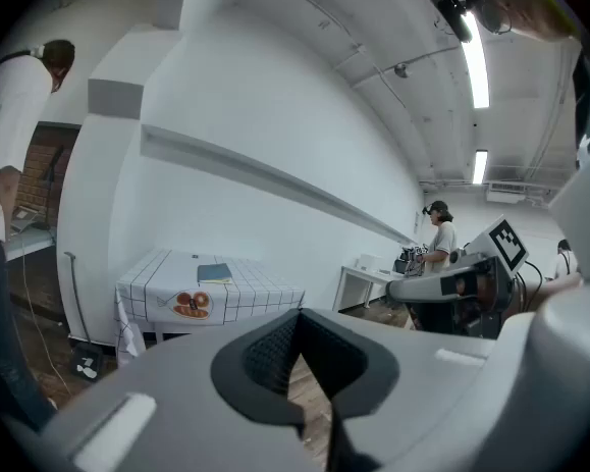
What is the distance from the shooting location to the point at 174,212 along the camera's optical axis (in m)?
0.85

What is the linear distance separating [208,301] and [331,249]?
4.537 ft

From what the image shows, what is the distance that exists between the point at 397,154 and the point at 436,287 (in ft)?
10.30

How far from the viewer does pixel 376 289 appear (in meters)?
2.46

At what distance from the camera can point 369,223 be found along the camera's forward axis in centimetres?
206.6

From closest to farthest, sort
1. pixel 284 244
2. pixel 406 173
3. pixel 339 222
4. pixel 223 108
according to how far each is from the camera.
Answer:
1. pixel 223 108
2. pixel 284 244
3. pixel 339 222
4. pixel 406 173

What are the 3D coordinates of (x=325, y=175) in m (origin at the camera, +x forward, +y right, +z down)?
(1.338, 0.276, -0.553)

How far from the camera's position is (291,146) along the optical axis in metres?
1.11

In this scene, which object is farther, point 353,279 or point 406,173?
point 406,173

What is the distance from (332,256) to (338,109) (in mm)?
1646

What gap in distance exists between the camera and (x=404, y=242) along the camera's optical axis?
306.9 cm

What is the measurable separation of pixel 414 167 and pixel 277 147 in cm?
342.9

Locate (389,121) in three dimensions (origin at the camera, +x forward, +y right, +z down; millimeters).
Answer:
(1846, 1469, -1815)

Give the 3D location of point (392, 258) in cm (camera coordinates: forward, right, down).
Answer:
(276.7, 198.0, 45.7)

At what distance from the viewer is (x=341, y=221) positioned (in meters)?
1.71

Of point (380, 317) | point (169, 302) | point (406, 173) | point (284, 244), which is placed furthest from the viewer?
point (406, 173)

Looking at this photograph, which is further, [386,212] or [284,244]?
[386,212]

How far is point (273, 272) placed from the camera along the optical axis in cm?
95.8

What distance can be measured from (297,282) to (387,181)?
2.01 m

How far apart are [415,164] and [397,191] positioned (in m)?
1.18

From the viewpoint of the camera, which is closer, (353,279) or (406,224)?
(353,279)

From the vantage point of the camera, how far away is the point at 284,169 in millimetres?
1100

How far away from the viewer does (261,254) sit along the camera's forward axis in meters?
1.24
